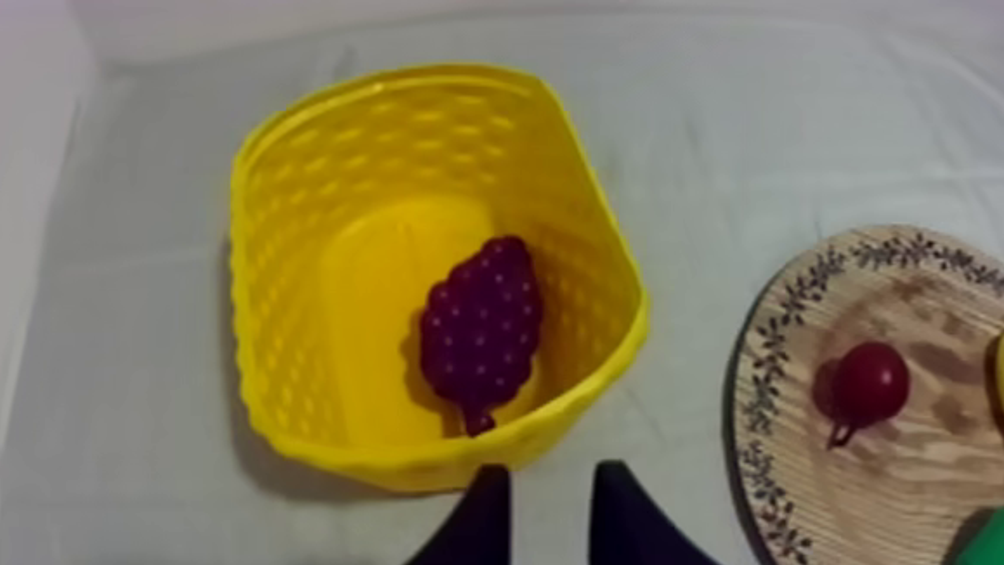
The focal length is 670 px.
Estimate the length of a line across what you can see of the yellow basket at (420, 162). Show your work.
Physical size ≈ 19.1 cm
Opposite edges: (237, 343), (608, 211)
Size in pixels = √((608 - 237)² + (343 - 211)²) = 394 px
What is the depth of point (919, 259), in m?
0.445
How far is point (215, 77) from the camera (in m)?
0.526
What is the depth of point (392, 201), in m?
0.453
